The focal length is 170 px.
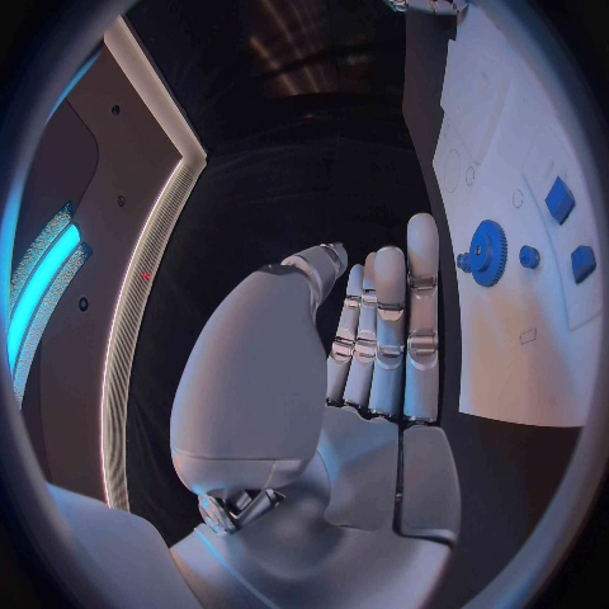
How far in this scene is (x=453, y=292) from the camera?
226 mm

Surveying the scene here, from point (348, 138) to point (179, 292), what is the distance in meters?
1.500

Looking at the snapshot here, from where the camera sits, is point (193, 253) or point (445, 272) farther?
point (193, 253)

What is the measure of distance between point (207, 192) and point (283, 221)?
2.889 feet

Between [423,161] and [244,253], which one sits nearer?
[423,161]

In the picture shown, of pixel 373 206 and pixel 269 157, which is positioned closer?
pixel 373 206

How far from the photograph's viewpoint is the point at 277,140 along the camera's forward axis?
1.187 m

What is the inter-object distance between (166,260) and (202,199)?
512mm

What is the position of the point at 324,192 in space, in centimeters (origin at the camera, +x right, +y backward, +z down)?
(10.2, -94.2, -54.0)

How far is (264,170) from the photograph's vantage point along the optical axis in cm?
111.5

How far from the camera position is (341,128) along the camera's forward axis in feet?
3.501

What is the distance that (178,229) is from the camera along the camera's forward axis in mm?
1200

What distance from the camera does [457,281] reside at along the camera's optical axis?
21.1 cm

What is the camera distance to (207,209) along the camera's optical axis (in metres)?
1.153

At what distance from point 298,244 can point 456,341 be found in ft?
2.589

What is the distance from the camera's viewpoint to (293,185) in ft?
3.300

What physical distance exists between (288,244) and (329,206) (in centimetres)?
29.2

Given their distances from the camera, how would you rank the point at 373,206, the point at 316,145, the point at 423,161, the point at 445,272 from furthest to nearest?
the point at 316,145 → the point at 373,206 → the point at 423,161 → the point at 445,272

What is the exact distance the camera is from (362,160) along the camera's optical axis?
955mm

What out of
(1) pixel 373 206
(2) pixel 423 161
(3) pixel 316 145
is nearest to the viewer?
(2) pixel 423 161

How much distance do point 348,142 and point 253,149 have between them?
0.831 m

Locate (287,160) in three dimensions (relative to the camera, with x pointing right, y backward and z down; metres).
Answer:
(-0.145, -1.093, -0.852)

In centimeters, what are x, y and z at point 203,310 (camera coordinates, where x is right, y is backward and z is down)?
(-60.6, -90.3, 2.4)
